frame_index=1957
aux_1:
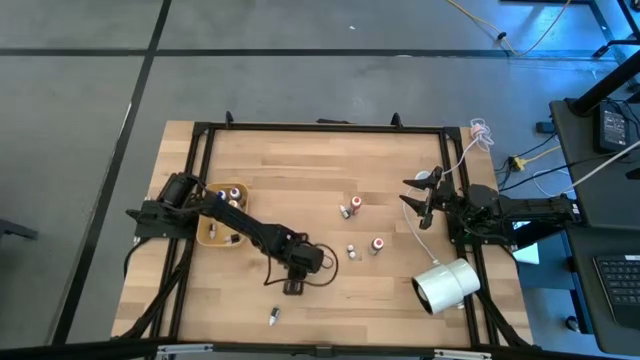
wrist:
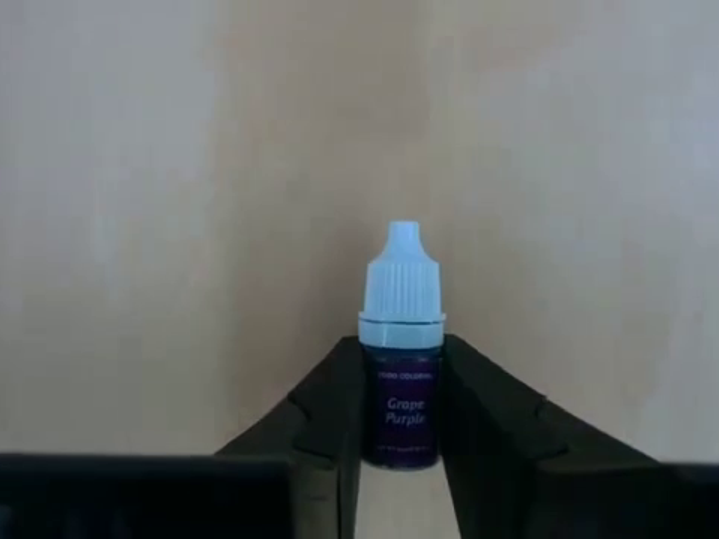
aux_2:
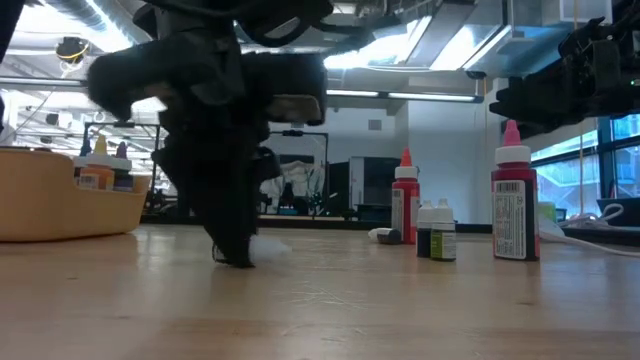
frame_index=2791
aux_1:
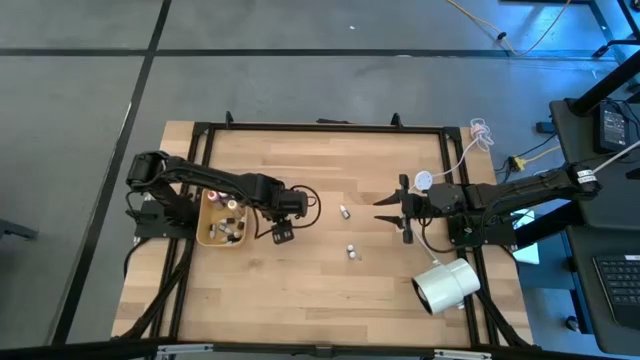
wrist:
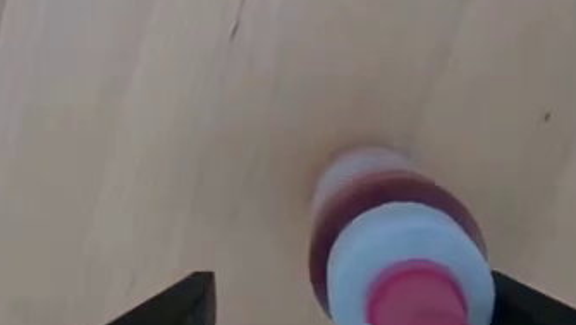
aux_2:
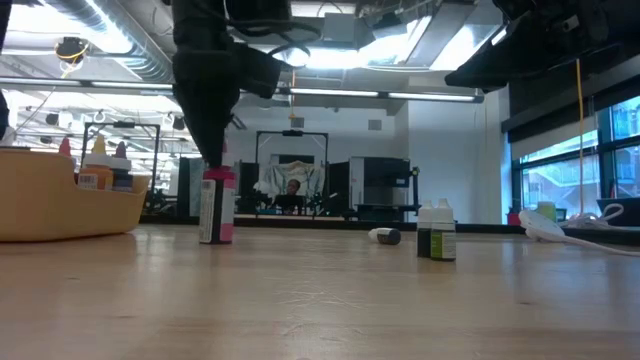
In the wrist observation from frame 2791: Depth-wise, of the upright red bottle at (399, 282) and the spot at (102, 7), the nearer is the upright red bottle at (399, 282).
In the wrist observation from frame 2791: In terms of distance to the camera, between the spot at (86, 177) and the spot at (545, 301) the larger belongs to the spot at (86, 177).
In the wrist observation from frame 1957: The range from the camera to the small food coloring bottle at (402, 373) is 8.7 centimeters.
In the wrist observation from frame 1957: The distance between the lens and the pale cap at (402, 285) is 8.8 centimeters.
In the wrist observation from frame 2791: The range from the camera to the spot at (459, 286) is 8.9 centimeters.
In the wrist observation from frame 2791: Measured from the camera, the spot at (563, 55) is 17.7 centimeters away.
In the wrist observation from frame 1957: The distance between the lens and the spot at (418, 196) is 10.7 centimeters.
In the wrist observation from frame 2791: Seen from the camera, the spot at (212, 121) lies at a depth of 18.1 centimeters.
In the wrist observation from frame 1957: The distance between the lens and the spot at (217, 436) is 10.1 centimeters.
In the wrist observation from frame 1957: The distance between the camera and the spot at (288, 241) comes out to 10.2 centimeters.
